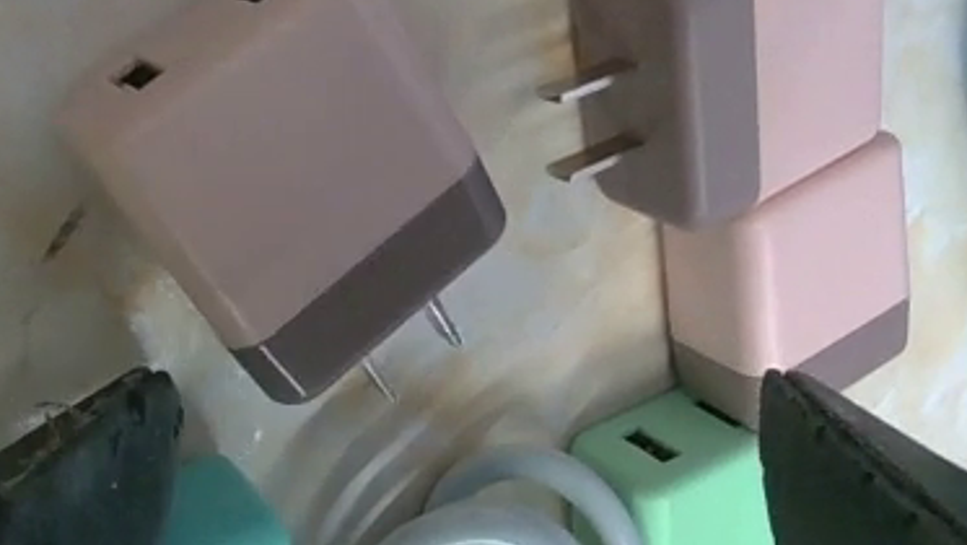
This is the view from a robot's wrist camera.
Question: Treating the image as a 2D array with row 0 at the bottom, is the green plug at (683, 522) in a higher-numbered row than the pink plug at (281, 167)?
Answer: no

Question: What sign is the pink plug at (281, 167)'s horizontal offset from centre if leftward counts as positive, negative or positive?
Answer: positive

Question: If the pink plug at (281, 167) and the green plug at (683, 522) are sorted by x with reverse=False, which ends up last, the pink plug at (281, 167) or the green plug at (683, 522)?
Answer: the green plug

Question: If the photo is cropped starting at the lower edge, would the pink plug at (281, 167) be removed before the green plug at (683, 522)?
Answer: no

